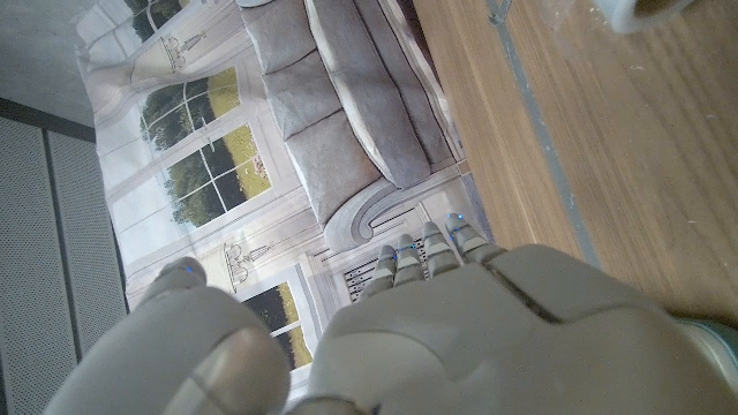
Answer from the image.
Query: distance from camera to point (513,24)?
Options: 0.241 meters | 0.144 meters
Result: 0.241 meters
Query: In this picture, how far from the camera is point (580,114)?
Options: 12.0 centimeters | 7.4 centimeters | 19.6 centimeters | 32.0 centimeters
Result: 19.6 centimeters
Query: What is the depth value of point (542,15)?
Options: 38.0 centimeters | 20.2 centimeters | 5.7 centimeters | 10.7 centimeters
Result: 20.2 centimeters
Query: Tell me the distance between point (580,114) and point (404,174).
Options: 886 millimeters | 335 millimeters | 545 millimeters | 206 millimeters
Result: 335 millimeters
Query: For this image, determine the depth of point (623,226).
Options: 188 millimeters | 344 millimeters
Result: 188 millimeters
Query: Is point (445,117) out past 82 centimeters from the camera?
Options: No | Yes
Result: No
